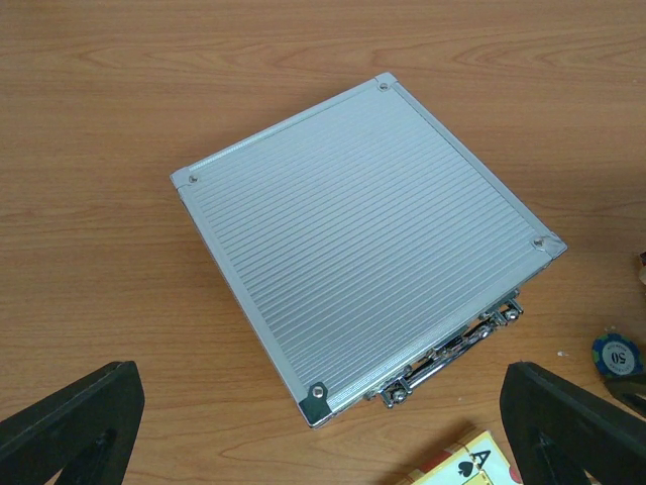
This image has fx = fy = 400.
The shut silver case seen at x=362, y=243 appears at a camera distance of 10.6 inches.
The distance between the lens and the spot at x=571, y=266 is 13.7 inches.
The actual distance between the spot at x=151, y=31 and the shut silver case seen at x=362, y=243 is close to 13.9 inches.
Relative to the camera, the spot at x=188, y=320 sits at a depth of 12.5 inches.
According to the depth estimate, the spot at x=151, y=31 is 16.8 inches from the camera.
